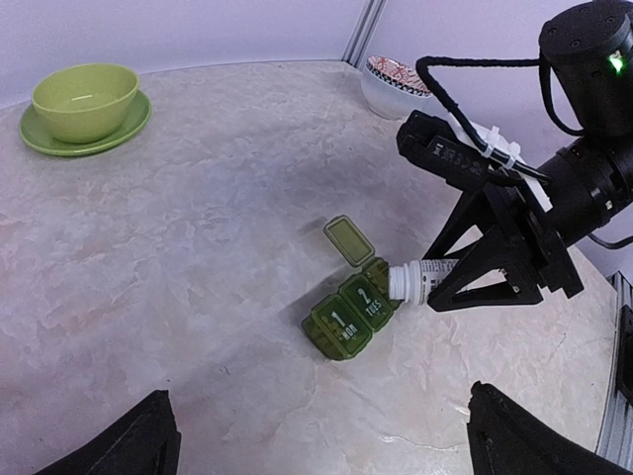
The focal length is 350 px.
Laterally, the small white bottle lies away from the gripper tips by 6.7 cm right.
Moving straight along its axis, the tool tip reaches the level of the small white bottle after 14.0 cm.
